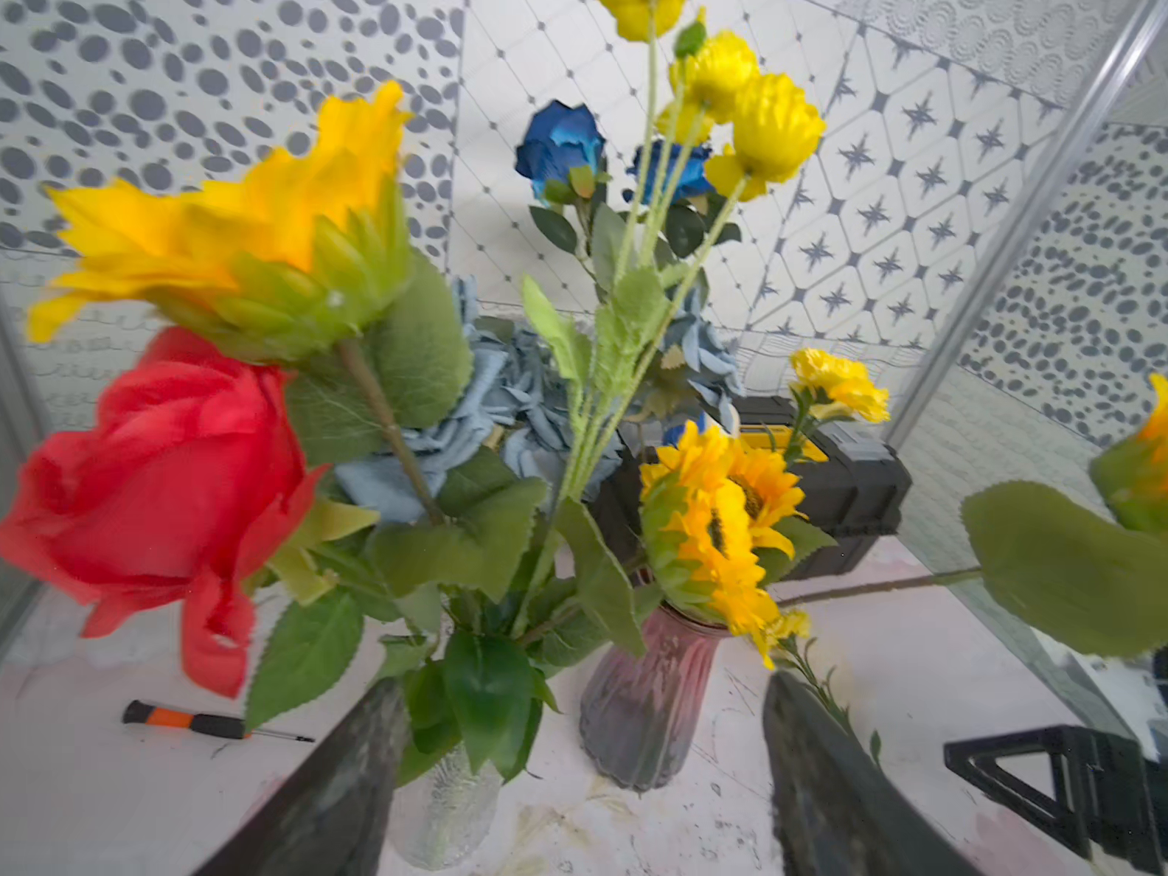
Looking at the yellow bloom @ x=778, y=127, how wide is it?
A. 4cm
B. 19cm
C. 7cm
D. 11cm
A.

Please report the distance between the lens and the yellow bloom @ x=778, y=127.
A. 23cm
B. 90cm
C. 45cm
A.

